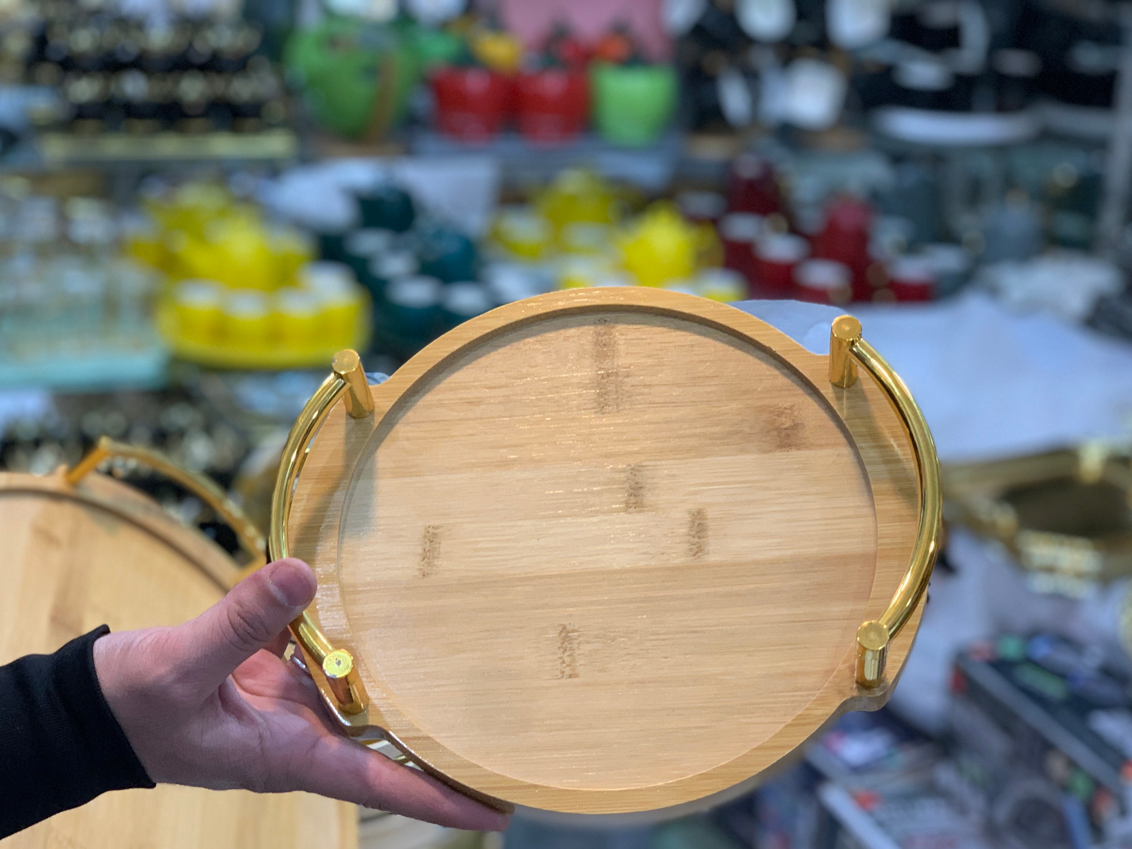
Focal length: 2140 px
From the image, the width of the bamboo serving tray with gold handles at pixel 610,548 is estimated at 31.0 cm.
The depth of the bamboo serving tray with gold handles at pixel 610,548 is 100.1 cm.
